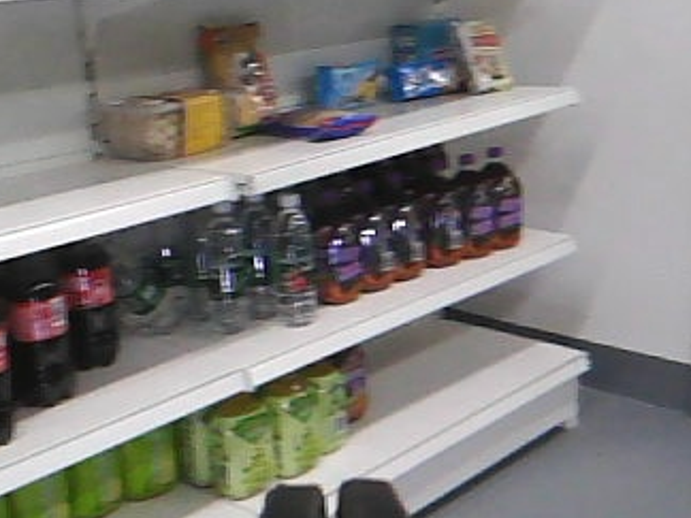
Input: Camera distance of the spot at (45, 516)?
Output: About 1.55 m
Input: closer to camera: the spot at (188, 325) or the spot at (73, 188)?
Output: The spot at (73, 188)
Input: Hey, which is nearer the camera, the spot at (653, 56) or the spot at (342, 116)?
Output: The spot at (342, 116)
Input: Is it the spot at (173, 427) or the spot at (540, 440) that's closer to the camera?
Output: The spot at (173, 427)
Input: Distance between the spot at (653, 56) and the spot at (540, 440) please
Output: About 0.81 m
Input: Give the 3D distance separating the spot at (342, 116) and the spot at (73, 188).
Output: About 0.48 m
